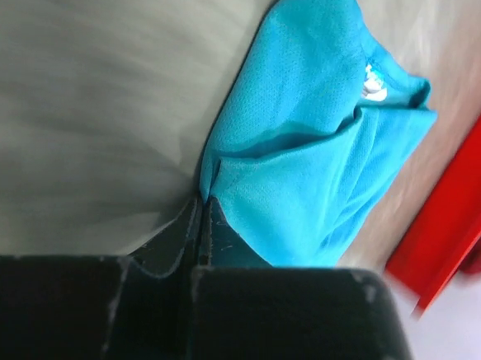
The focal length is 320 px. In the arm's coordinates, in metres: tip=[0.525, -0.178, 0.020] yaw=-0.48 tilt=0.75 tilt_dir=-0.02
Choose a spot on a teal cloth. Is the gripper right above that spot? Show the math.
Teal cloth: pixel (303, 156)
Spot straight below the gripper: (201, 199)
Offset right in the picture ≈ 0.051 m
Offset up in the picture ≈ 0.013 m
Picture right, in the arm's axes = (cos(yaw), sin(yaw)) = (cos(-0.48), sin(-0.48)) = (0.887, -0.462)
Picture up, in the arm's axes = (-sin(yaw), cos(yaw)) = (0.462, 0.887)
Move = offset right · picture right + offset up · picture up = 0.051 · (0.887, -0.462) + 0.013 · (0.462, 0.887) = (0.051, -0.012) m
New position = tip + move = (0.525, -0.178) + (0.051, -0.012) = (0.576, -0.190) m
Length of the move = √(0.051² + (-0.012)²) = 0.052 m
Lined up (within 0.02 m)? 0.052 ≥ 0.02, so no
